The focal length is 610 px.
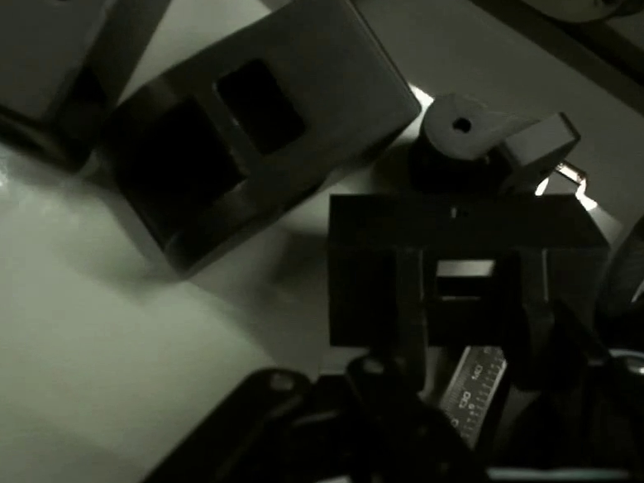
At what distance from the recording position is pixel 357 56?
167mm

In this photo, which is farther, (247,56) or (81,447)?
(81,447)

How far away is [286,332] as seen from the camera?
0.20 metres

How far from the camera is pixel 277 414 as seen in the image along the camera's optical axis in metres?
0.11

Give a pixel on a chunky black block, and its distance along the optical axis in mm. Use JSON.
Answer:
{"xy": [331, 77], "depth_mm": 165}

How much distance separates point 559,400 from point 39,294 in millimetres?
153

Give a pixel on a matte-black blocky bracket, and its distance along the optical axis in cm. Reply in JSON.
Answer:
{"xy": [467, 222], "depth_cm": 15.8}

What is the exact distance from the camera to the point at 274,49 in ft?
0.54

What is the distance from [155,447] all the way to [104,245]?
0.07 metres

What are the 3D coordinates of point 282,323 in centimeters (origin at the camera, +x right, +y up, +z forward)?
(-1.3, -2.7, 20.0)

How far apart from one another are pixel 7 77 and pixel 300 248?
9.5cm

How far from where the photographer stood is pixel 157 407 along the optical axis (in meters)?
0.19

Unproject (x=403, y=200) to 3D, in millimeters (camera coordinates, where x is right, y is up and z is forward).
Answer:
(23, 11, 169)

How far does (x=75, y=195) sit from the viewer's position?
19.5 cm

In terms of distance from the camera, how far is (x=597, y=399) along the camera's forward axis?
0.12m

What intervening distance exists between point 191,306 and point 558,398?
0.372ft

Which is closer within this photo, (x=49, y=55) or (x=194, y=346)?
(x=49, y=55)

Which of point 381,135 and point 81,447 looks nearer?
point 381,135

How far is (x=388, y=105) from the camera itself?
0.545ft
